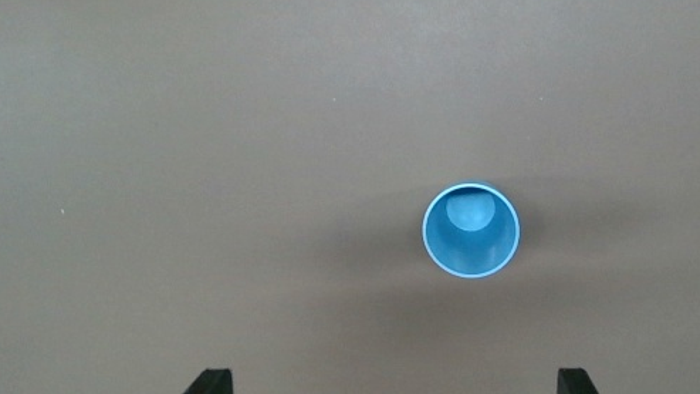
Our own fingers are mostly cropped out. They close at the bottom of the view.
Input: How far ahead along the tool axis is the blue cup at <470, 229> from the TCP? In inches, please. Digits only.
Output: 15.1
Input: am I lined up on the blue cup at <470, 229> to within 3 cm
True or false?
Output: false
